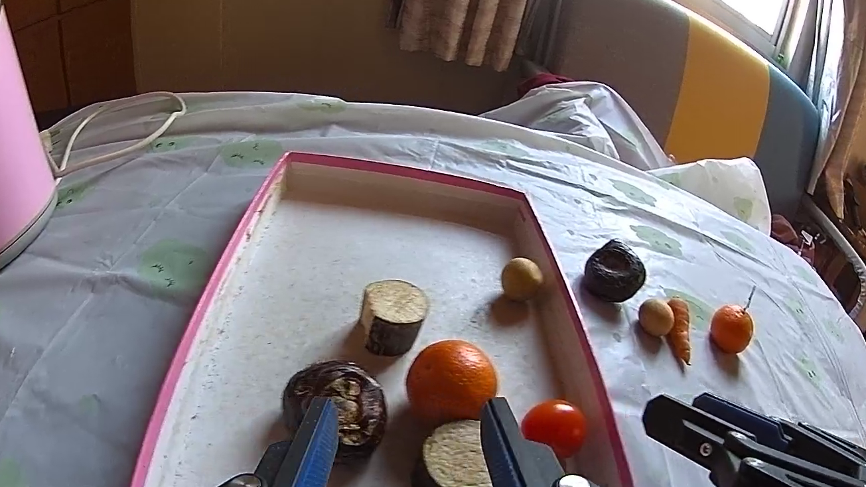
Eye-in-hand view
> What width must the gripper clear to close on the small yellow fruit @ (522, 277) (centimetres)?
Somewhere near 3 centimetres.
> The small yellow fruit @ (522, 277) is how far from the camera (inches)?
Around 10 inches.
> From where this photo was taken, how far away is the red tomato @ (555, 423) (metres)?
Its depth is about 0.16 metres.
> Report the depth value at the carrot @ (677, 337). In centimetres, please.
25 centimetres or so.
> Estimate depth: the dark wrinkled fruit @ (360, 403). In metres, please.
Somewhere near 0.16 metres.
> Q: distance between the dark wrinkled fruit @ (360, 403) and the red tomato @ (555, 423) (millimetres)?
Around 85 millimetres, point to point.
